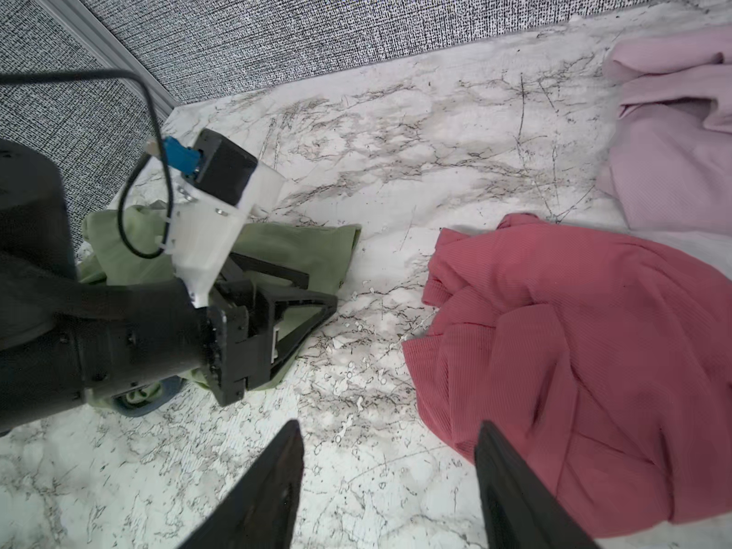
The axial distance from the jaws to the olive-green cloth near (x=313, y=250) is 251 millimeters.
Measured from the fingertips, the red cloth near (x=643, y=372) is 160 millimeters away.
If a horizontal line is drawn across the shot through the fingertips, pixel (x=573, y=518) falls below it.
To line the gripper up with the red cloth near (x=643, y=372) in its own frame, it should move 141 millimeters right and 39 millimeters down.
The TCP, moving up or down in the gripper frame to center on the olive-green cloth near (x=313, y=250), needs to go 54 millimeters down.
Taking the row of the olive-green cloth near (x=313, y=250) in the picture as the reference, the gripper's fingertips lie below it.
